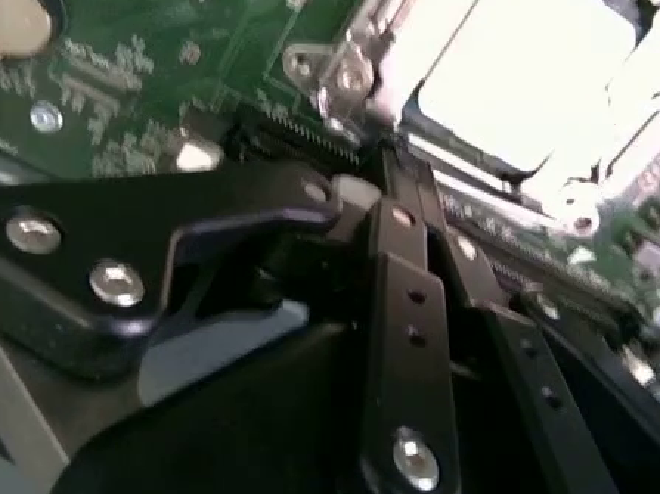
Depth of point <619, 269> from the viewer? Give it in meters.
0.182 meters
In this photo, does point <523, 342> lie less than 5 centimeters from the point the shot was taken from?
no
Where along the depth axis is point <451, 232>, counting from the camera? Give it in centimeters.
12.9 centimeters
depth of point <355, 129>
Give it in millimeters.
154 millimeters
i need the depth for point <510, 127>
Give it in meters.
0.148 meters
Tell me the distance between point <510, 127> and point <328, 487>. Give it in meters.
0.110 meters
